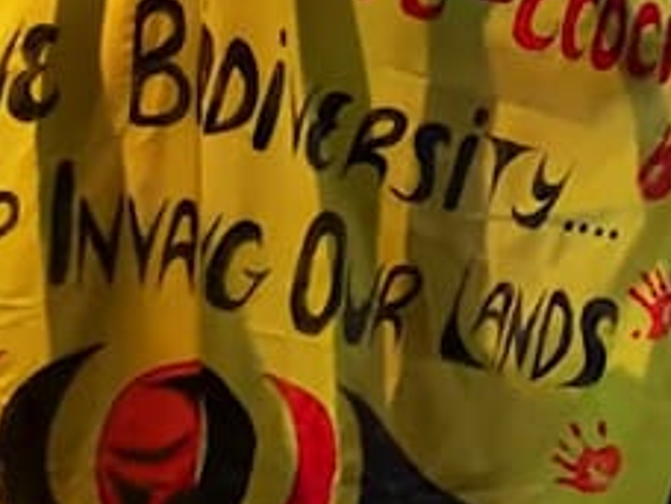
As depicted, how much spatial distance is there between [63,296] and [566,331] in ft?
2.48

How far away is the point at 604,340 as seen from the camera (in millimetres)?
2931

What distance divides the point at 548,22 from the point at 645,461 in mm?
618

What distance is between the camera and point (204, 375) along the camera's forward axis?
2.54 meters

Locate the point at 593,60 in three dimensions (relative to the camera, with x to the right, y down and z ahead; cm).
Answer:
(36, -27, 297)

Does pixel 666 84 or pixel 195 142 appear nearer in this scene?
pixel 195 142

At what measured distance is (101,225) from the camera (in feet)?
8.11

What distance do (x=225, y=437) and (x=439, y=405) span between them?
331mm

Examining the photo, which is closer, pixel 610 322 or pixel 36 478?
pixel 36 478

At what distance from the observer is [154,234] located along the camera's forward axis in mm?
2504

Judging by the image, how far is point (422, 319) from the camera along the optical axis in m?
2.75

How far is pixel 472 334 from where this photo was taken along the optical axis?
279cm

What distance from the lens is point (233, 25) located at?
8.41ft

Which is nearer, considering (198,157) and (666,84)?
(198,157)

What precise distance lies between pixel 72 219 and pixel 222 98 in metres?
0.23

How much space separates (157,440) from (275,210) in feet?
1.01

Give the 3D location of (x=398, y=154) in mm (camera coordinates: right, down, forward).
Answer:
(80, -123, 2736)

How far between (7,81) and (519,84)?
0.76 meters

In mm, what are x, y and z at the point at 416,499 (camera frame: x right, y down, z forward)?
(102, 309, 2724)

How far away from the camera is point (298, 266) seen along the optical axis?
2621mm

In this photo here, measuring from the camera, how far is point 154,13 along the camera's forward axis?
2500 millimetres
